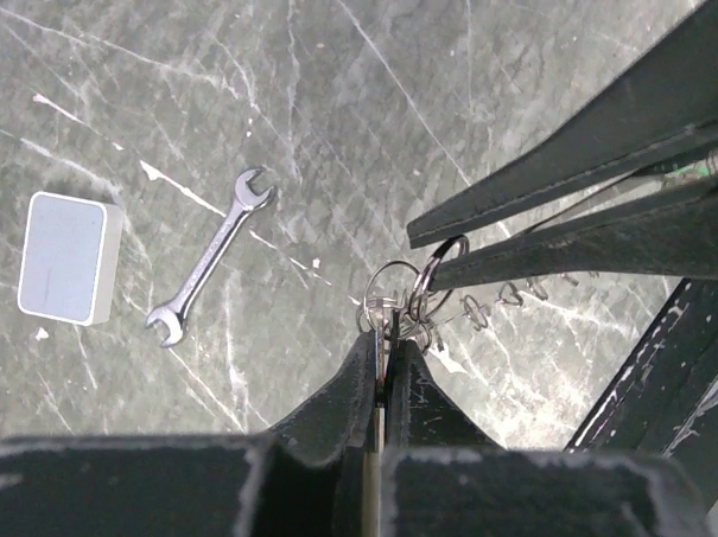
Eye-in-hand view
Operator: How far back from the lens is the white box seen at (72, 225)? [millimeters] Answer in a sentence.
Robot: The camera is separated from the white box seen at (72, 225) by 423 mm.
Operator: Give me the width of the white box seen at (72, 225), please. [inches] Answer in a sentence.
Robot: The width of the white box seen at (72, 225) is 3.0 in.
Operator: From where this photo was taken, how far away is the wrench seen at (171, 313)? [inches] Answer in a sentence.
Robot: The wrench seen at (171, 313) lies at roughly 17.2 in from the camera.
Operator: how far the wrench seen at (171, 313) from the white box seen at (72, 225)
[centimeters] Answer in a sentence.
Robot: A string stretched from the wrench seen at (171, 313) to the white box seen at (72, 225) would measure 10.7 cm.
